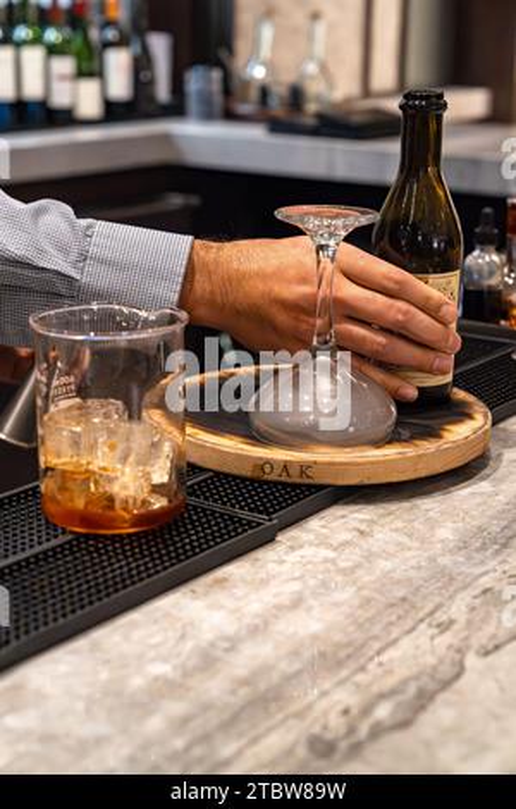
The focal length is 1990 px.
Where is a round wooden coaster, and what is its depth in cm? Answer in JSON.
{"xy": [337, 465], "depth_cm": 129.4}
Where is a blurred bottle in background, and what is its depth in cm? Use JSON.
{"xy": [484, 274], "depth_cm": 170.1}
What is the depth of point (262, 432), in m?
1.34
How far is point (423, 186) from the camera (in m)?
1.44
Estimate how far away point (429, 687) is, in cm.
106.8
